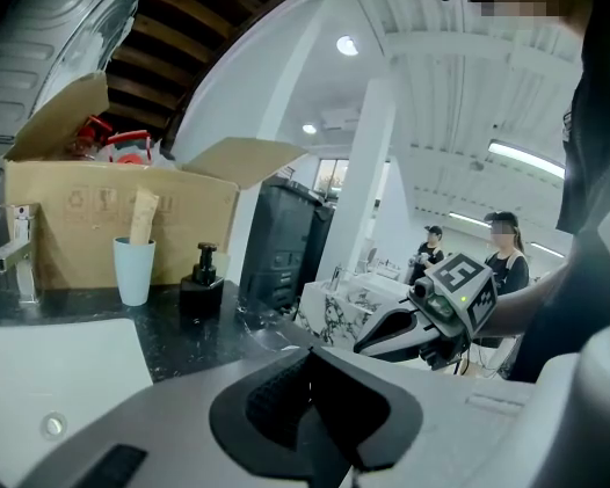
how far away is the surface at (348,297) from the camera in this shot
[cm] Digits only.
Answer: 114.5
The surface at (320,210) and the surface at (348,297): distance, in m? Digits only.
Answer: 0.776
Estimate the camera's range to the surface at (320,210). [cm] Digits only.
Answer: 151.8
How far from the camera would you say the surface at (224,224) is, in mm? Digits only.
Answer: 435
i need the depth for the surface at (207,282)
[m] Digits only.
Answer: 0.310
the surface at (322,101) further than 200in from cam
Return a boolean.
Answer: false
